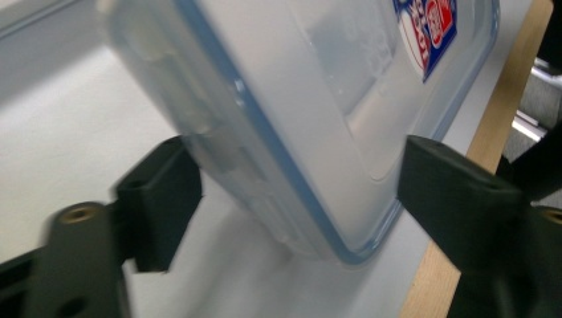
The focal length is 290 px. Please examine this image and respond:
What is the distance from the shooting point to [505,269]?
0.066 meters

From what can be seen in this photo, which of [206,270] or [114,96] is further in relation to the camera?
[114,96]

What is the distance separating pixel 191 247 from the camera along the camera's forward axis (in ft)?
0.454

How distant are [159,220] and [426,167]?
0.077 metres

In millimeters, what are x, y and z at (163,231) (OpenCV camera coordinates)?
(-31, 19, 75)

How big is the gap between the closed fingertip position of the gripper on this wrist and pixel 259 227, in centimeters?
5.4

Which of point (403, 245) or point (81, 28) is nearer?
point (403, 245)

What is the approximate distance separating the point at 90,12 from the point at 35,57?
48 millimetres

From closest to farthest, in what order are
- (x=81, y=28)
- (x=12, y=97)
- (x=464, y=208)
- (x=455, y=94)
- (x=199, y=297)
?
(x=464, y=208) < (x=199, y=297) < (x=12, y=97) < (x=81, y=28) < (x=455, y=94)

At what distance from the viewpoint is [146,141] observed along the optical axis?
0.158 meters

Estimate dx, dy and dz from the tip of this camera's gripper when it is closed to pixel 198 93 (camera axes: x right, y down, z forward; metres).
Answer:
(-0.033, -0.020, -0.032)

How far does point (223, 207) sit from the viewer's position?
0.150m

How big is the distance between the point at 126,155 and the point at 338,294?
0.428 feet

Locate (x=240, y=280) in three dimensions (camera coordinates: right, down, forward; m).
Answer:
(-0.019, 0.057, 0.136)

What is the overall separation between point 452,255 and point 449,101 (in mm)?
161

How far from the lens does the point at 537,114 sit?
1057 millimetres

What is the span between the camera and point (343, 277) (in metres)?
0.144

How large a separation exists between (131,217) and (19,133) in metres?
0.128

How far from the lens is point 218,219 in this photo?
0.481 feet

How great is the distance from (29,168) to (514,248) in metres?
0.194

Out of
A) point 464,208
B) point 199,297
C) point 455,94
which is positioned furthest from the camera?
point 455,94

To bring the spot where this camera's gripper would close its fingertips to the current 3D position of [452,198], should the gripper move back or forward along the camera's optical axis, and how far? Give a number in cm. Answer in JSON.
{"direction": "back", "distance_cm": 3.5}

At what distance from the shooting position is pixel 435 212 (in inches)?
3.27

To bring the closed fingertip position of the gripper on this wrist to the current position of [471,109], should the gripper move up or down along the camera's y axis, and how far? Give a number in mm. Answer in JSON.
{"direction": "up", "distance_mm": 40}

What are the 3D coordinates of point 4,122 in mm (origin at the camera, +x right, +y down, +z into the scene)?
(-144, -19, 149)

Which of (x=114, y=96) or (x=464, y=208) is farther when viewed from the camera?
(x=114, y=96)

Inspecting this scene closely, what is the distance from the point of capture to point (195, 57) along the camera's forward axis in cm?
7.4
